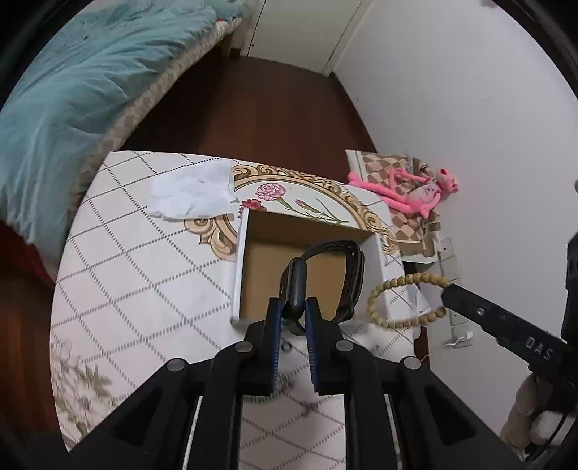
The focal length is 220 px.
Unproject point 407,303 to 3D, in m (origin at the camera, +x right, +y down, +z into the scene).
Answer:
(0.209, 0.102, 0.347)

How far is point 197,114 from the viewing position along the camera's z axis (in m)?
0.99

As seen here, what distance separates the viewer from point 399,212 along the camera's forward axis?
79.8cm

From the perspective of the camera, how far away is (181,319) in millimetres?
231

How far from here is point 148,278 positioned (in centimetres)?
23.5

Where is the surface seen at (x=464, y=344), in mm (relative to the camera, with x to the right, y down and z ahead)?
(657, 372, 583)

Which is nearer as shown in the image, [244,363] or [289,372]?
[244,363]

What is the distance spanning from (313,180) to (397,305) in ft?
0.87

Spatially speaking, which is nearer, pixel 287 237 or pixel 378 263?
pixel 378 263

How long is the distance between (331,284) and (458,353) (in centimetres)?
74.6

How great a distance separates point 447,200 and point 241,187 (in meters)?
0.84

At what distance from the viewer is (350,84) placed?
1474 mm

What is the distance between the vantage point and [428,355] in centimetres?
73.3

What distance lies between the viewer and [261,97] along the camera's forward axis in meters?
1.23

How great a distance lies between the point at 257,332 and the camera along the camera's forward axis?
9.7cm

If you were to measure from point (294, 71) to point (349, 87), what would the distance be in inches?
22.39

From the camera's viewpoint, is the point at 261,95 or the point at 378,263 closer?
the point at 378,263
